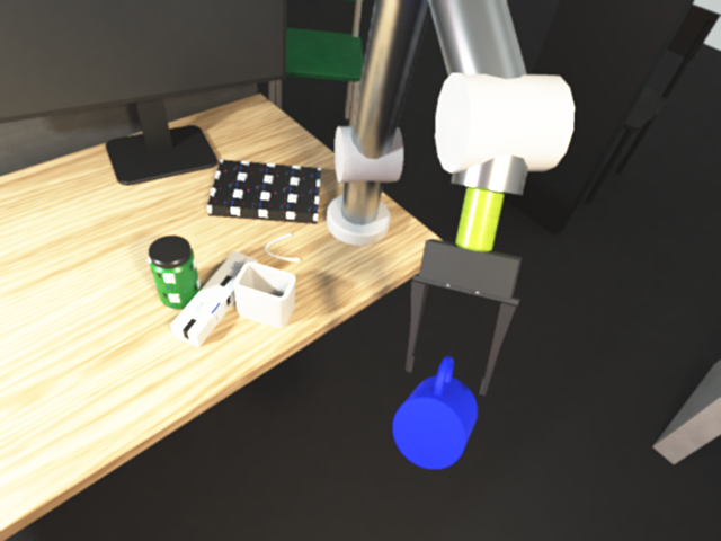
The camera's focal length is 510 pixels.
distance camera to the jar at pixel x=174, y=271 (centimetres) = 82.5
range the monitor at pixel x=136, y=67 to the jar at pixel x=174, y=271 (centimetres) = 46.3
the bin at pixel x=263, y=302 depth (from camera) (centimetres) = 85.9
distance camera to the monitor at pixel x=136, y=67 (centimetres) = 100.7
